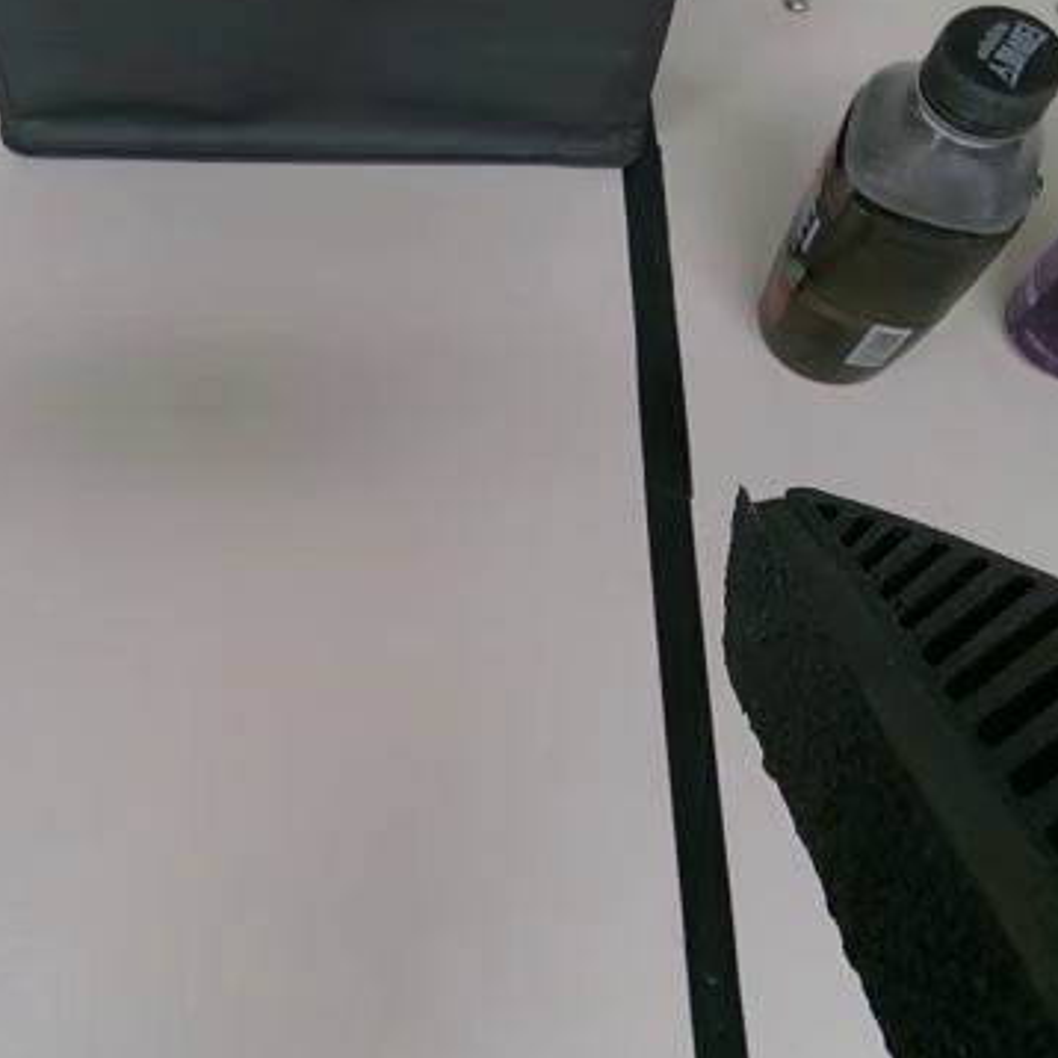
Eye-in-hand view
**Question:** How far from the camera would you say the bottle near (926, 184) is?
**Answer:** Around 0.382m.

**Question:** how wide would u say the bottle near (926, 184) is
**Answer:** Around 0.067m.

